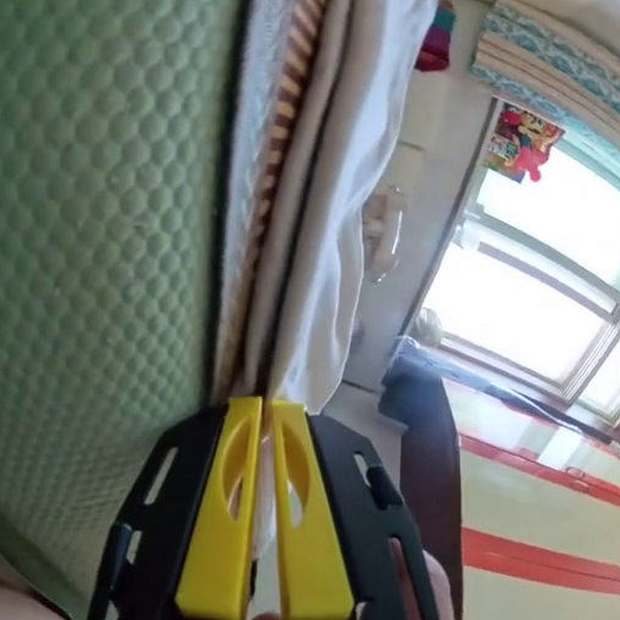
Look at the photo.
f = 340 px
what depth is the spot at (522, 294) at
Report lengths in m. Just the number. 2.419
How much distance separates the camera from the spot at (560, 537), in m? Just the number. 1.111
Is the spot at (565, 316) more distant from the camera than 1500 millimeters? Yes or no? Yes.
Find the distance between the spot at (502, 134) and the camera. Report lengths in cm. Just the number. 184.9
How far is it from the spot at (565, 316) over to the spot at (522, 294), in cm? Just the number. 44.4
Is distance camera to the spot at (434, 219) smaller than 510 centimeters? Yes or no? Yes.
